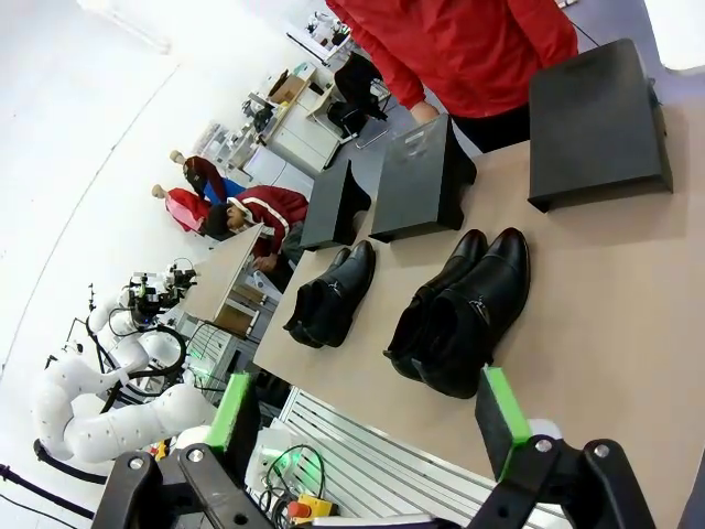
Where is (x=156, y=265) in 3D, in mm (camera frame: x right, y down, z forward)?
(-2492, -100, 4656)

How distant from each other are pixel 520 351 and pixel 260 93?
17.603 ft

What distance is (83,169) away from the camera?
4.016 metres

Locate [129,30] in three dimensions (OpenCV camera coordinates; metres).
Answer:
(-2.995, -3.242, 4.039)

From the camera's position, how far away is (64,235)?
12.769 feet

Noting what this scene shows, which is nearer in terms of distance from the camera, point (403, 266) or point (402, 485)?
point (402, 485)

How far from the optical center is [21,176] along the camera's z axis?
11.523ft

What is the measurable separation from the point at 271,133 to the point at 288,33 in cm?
145.4

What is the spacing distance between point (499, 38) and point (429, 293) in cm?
58.3

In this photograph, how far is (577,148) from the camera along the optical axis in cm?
48.2

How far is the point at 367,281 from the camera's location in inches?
35.54

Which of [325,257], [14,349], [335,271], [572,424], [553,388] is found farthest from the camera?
[14,349]

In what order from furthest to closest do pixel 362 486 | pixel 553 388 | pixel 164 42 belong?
pixel 164 42 > pixel 362 486 > pixel 553 388

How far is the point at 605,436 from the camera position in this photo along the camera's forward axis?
347 millimetres

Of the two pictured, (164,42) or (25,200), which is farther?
(164,42)

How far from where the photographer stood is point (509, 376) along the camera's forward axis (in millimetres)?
498

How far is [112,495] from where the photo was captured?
7.6cm

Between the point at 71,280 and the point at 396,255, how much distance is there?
181.69 inches

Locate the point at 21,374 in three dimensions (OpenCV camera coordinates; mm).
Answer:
(-3923, 1195, 3435)

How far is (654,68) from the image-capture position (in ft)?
4.404

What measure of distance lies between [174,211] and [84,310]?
1.705 meters

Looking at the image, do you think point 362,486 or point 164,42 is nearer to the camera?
point 362,486

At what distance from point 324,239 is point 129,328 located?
649 mm
